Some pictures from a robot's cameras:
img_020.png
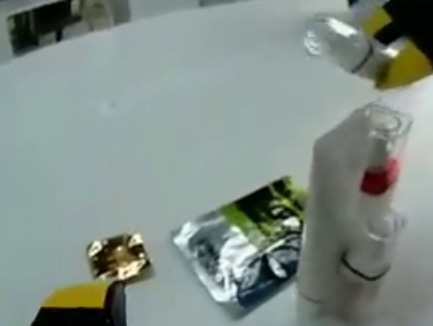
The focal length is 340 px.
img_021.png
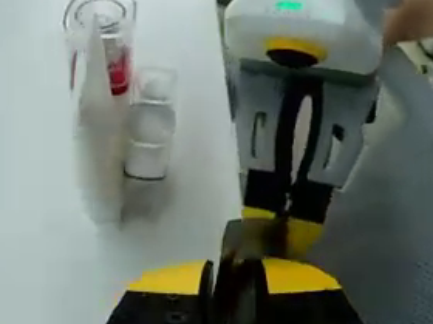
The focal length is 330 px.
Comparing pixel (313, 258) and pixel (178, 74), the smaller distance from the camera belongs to pixel (313, 258).
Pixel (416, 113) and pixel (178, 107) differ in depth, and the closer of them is pixel (416, 113).
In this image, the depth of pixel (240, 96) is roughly 19 centimetres.
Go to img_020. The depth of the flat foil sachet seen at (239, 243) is 33 centimetres.
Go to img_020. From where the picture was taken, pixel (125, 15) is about 254 centimetres away.
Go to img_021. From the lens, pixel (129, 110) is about 18 centimetres away.
